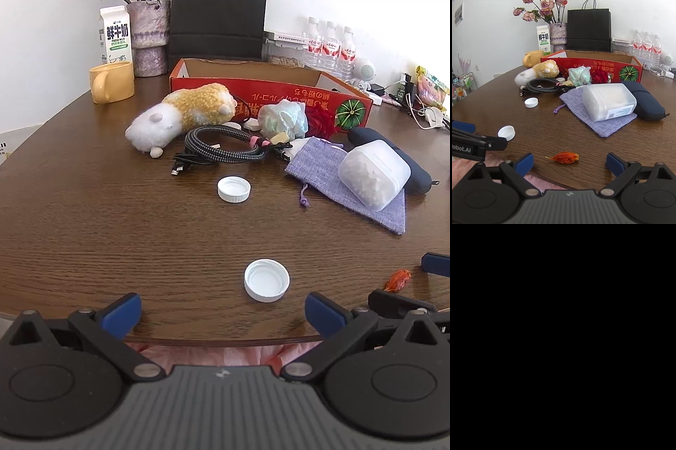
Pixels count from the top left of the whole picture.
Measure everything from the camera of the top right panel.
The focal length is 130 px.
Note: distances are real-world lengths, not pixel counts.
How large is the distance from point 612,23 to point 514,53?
0.846 metres

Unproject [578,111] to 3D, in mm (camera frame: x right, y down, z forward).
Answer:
(26, -1, 238)

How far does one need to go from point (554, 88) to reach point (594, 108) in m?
0.134

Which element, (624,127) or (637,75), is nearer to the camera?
(624,127)

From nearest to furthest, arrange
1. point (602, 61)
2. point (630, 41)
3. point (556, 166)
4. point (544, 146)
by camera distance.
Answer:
point (556, 166) → point (544, 146) → point (602, 61) → point (630, 41)

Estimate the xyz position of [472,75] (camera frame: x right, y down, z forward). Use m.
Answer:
(-1.306, -0.550, 1.447)

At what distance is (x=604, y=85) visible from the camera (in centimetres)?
22.2

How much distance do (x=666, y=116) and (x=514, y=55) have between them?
1195 millimetres

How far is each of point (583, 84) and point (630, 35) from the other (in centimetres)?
59.5

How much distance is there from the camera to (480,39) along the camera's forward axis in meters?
1.092

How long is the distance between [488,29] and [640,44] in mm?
1387

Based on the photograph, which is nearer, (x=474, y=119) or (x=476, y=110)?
(x=474, y=119)

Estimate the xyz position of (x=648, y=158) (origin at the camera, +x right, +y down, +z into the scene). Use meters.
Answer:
(0.119, 0.063, 0.143)

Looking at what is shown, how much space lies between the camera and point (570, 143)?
0.598 feet

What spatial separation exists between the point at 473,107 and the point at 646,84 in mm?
570

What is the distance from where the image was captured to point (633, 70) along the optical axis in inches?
12.40

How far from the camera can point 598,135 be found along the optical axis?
19.1 centimetres

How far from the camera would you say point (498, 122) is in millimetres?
239

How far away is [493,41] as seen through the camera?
1.040 metres

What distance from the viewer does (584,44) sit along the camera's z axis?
2.183ft

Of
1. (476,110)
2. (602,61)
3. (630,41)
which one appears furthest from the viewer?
(630,41)

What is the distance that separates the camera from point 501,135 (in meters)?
0.194

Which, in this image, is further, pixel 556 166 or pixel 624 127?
pixel 624 127
